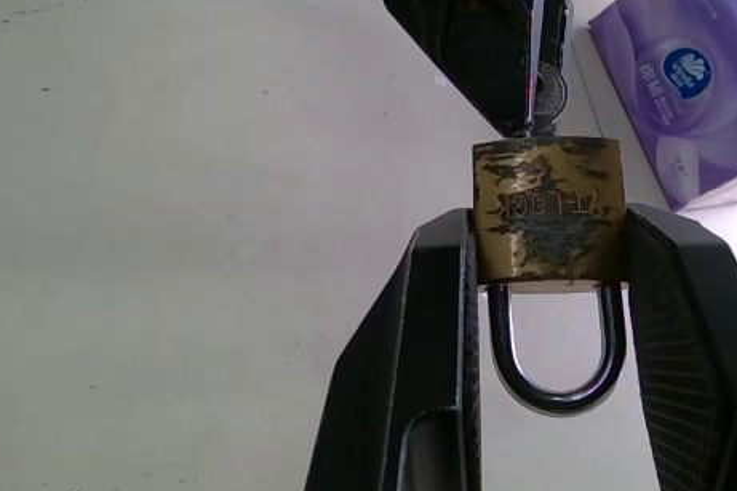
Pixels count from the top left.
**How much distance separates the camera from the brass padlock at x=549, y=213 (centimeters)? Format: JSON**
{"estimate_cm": 9.8}

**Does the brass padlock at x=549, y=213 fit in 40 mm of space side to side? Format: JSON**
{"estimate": true}

